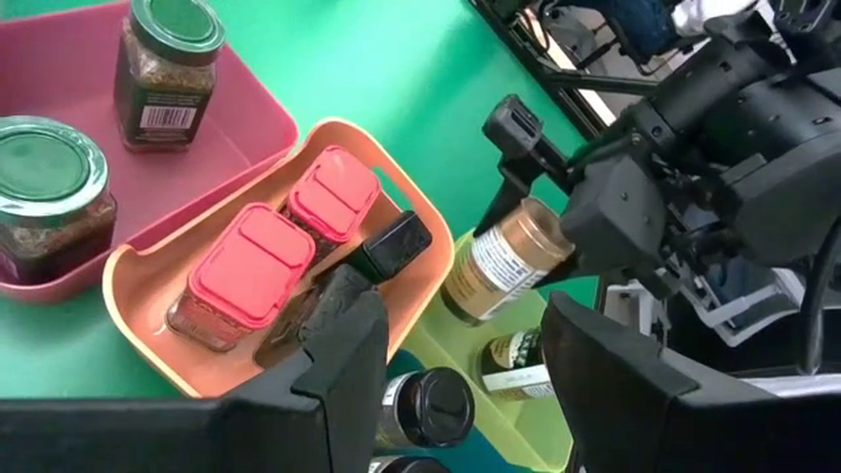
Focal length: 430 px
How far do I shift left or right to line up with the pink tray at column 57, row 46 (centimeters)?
Maybe 22.4 centimeters to the left.
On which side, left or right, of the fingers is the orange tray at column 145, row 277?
Left, as far as I can tell.
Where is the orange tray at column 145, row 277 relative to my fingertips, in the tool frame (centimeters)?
You'd move 17.3 centimeters to the left, 4.9 centimeters down and 12.5 centimeters forward.
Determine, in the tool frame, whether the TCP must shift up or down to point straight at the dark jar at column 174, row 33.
To aim directly at the dark jar at column 174, row 33, the end effector must shift, in its own frame, up.
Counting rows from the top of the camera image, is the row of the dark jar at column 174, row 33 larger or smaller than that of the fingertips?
The row number is smaller for the dark jar at column 174, row 33.
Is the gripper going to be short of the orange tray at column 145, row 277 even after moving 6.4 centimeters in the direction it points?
yes
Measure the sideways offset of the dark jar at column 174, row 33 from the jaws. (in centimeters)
About 14.3 centimeters to the left, I think.
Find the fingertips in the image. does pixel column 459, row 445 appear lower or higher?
In the image, pixel column 459, row 445 appears lower than the fingertips.
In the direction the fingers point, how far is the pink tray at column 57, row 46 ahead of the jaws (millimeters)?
171 millimeters forward.
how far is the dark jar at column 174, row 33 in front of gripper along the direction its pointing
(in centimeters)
That'd be 14.9 centimeters.
